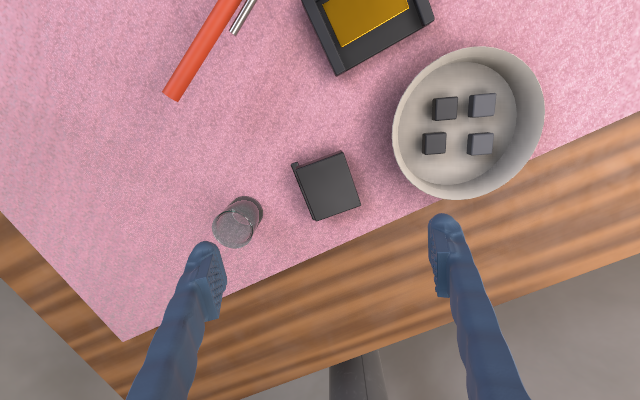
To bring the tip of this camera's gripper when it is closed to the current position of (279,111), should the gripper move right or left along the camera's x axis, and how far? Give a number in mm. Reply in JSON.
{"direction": "left", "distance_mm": 49}

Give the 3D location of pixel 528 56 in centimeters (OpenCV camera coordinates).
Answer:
(22.4, -15.4, 30.0)

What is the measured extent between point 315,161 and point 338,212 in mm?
68

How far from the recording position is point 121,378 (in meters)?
0.486

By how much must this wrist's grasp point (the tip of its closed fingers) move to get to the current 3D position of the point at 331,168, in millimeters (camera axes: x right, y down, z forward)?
(11, -68, 150)

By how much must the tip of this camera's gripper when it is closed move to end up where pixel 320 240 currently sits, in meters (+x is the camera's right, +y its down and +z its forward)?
(-0.001, 0.024, 0.204)

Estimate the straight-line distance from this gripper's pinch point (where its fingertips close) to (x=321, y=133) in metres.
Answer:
0.193

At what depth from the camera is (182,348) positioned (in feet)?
0.336

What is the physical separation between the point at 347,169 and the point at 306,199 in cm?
6.7

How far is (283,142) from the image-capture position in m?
0.337

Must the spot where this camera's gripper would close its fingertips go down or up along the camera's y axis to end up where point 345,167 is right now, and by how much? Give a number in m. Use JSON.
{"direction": "up", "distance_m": 0.069}

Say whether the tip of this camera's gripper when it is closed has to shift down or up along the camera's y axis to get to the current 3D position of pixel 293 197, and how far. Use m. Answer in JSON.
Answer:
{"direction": "up", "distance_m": 0.034}

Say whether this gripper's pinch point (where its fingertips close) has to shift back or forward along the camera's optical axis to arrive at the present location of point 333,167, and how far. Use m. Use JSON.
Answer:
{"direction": "forward", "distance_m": 0.150}

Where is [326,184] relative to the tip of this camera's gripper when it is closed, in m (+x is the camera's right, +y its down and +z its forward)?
(0.006, -0.049, 0.155)

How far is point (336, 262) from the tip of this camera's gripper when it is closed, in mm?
234

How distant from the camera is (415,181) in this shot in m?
0.316

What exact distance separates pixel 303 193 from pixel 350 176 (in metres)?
0.065

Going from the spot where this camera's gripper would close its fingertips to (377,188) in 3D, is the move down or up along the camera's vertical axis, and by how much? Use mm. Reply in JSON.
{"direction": "up", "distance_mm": 46}

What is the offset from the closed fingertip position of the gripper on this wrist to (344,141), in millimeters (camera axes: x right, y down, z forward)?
(27, -101, 161)

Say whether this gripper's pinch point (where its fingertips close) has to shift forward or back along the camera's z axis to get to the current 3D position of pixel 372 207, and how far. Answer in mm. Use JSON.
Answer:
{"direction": "forward", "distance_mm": 187}
